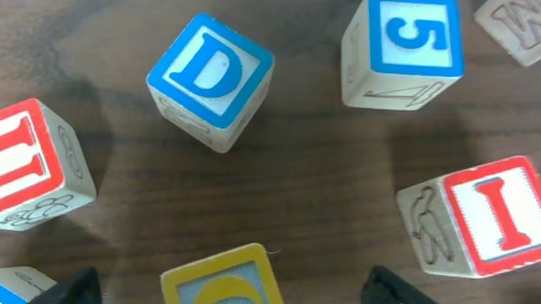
how far is the hand from the blue-bordered cube at (400, 45) at the finger tips
(A) 196 mm (B) 94 mm (C) 45 mm
(B)

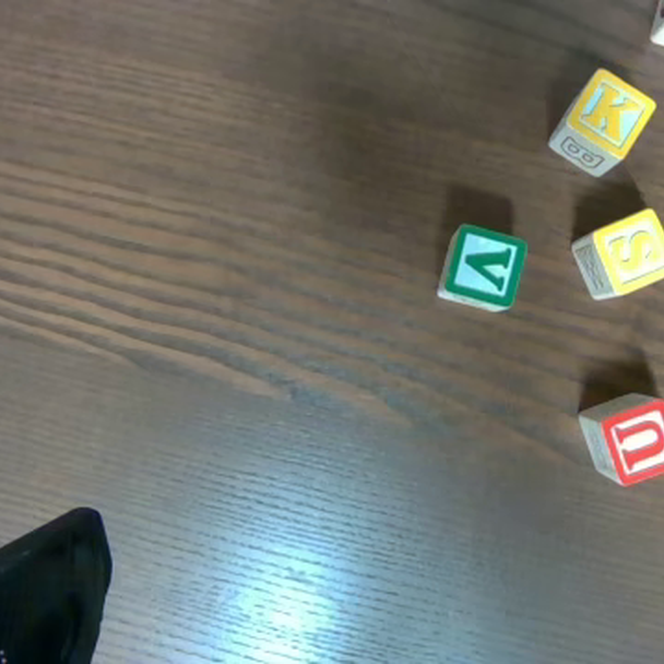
how far is the hand from the yellow block at (615, 109) at the finger tips
(A) 477 mm (B) 976 mm (C) 114 mm (D) 233 mm
(D)

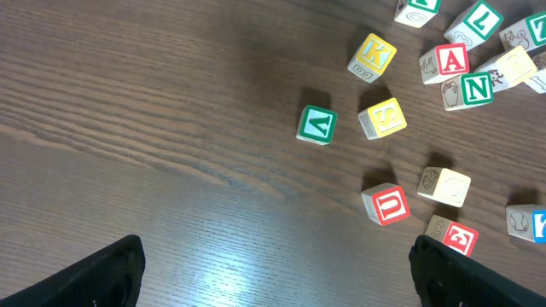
how far is the hand from the yellow block at (376, 52) at the finger tips
(A) 348 mm (B) 230 mm
(B)

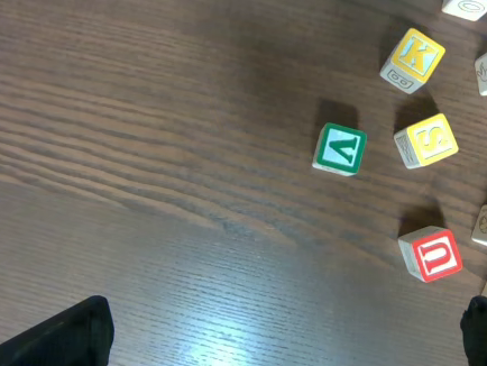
how far is the hand from the green-edged wooden cube at (342, 142) at the finger tips
(A) 86 mm (B) 378 mm (C) 180 mm (D) 796 mm
(C)

